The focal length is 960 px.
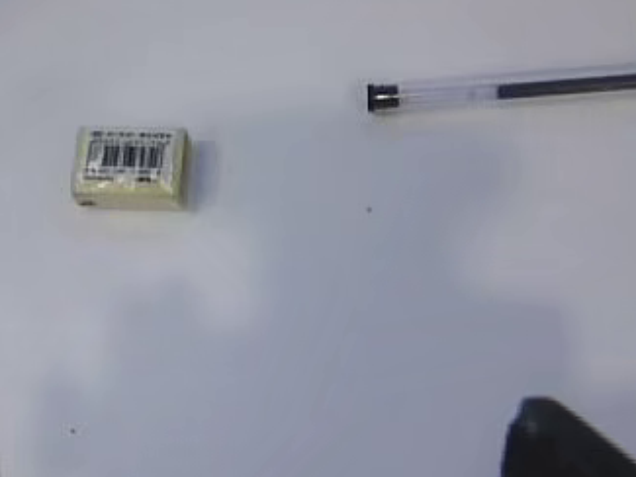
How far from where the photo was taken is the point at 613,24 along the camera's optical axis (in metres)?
0.288

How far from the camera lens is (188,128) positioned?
285mm

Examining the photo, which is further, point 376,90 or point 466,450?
point 376,90

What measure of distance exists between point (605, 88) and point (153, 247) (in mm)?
136

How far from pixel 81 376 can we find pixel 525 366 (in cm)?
11.9

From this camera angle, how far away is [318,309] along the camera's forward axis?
264 mm

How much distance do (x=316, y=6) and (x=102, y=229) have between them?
9.5cm

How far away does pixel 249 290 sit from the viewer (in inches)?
10.53

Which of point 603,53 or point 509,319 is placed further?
point 603,53

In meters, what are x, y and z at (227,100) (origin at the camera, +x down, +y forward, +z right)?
(-0.042, 0.288, -0.027)

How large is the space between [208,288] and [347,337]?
1.63 inches

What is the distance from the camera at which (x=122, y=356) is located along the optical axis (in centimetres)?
26.3

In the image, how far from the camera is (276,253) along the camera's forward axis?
271mm

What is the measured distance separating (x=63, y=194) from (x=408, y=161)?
0.102m

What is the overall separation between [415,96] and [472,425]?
3.77 inches

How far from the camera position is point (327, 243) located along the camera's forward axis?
0.888ft

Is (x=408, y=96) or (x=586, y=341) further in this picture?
(x=408, y=96)

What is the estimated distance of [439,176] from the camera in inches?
10.84

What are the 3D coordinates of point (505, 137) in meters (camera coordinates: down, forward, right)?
(-0.029, 0.278, 0.053)

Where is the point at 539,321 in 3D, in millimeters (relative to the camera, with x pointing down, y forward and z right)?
(22, 259, 58)

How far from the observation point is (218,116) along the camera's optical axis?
286 millimetres
